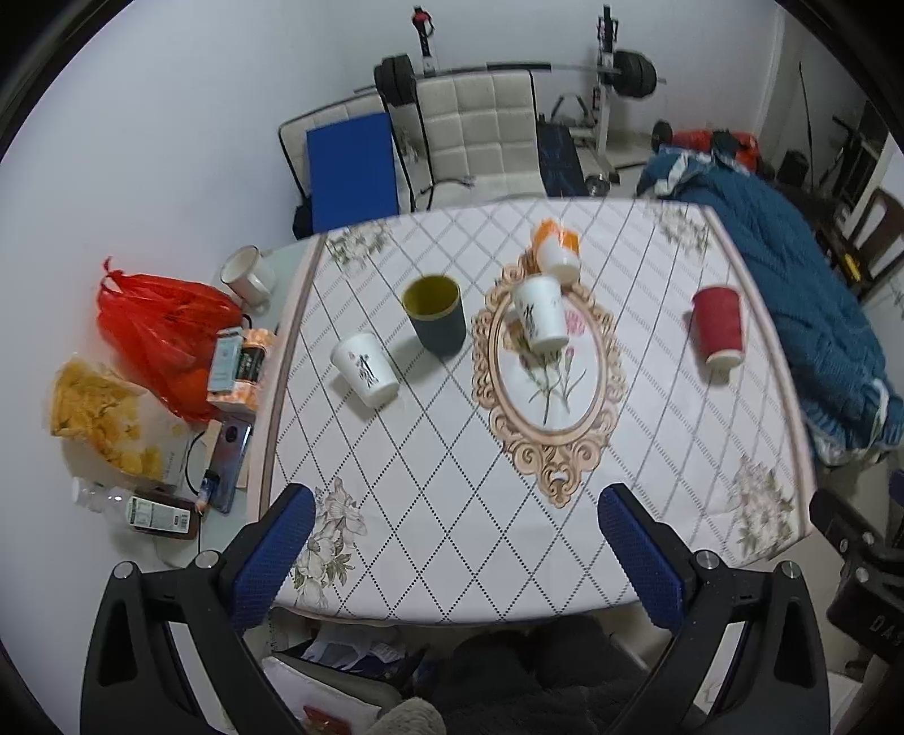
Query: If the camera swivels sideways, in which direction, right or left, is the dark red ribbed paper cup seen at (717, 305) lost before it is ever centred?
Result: left
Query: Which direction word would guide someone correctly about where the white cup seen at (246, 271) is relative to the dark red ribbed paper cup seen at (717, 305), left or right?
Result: left
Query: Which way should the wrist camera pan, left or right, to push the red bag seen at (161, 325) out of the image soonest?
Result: right
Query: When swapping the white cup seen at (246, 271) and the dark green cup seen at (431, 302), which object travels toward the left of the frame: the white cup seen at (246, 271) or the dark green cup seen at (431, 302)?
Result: the dark green cup
